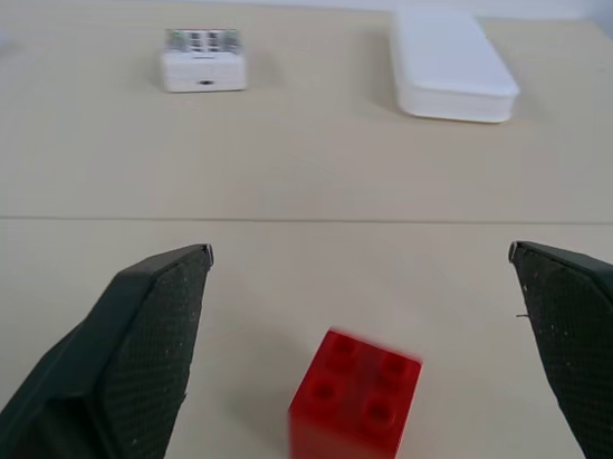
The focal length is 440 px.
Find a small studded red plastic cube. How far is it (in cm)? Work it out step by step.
Pixel: (353, 424)
Edges: (296, 393), (403, 431)
Apparent span = √((403 − 296)² + (431 − 393)²) = 114 px
True span ≈ 3.3 cm
Depth = focal length × true span ÷ apparent span = 440 × 3.3 ÷ 114 = 12.7 cm
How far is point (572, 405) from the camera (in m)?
0.077
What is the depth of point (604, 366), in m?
0.069
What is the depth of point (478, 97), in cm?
32.5
